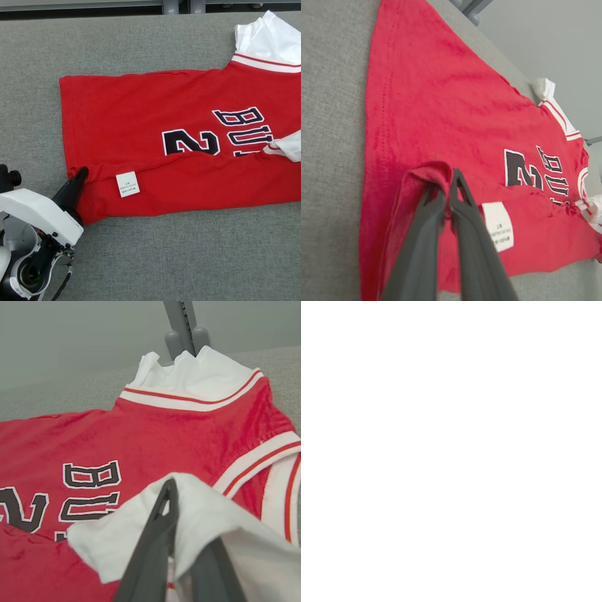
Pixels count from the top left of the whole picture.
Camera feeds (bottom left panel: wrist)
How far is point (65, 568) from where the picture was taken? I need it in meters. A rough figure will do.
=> 0.18 m
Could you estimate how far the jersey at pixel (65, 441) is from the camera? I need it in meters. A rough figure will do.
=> 0.26 m
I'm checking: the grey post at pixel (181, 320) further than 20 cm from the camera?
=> yes
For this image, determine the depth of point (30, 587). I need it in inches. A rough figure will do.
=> 7 in
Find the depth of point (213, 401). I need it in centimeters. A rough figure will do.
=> 22 cm
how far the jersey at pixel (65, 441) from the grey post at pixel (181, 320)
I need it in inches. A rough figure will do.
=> 19 in
